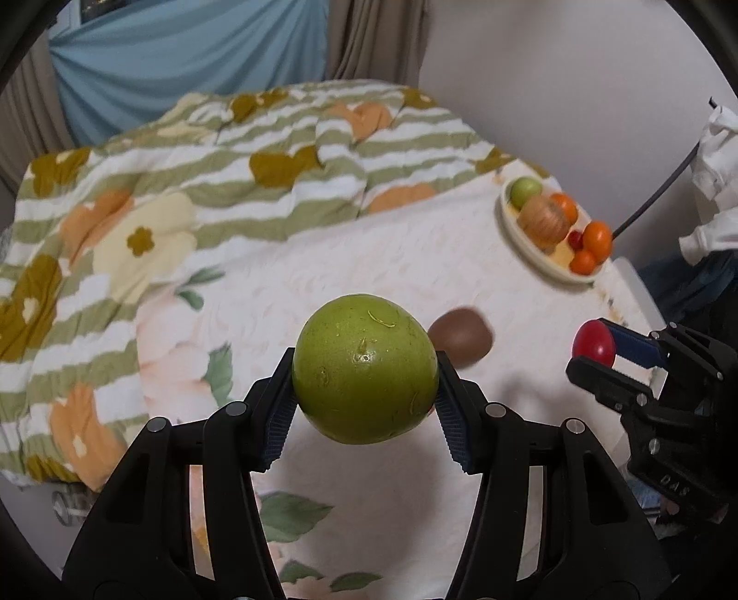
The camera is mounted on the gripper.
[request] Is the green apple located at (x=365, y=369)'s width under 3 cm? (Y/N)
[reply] N
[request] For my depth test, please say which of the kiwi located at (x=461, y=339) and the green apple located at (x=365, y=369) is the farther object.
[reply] The kiwi
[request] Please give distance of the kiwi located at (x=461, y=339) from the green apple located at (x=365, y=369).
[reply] 16.8 cm
